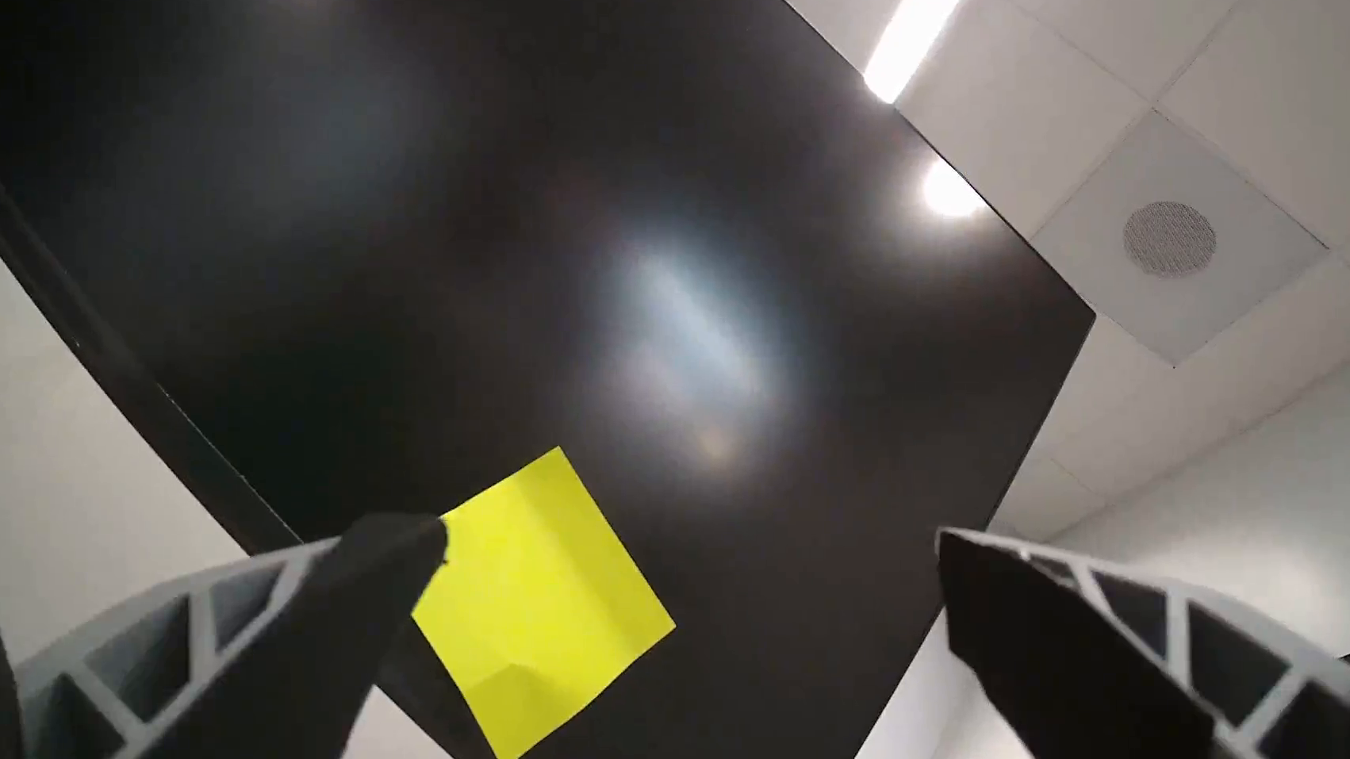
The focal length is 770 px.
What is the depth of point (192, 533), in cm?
222.1
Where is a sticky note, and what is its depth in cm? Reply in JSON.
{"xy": [538, 608], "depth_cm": 24.6}
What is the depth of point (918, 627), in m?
0.301
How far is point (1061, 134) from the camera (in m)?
2.072
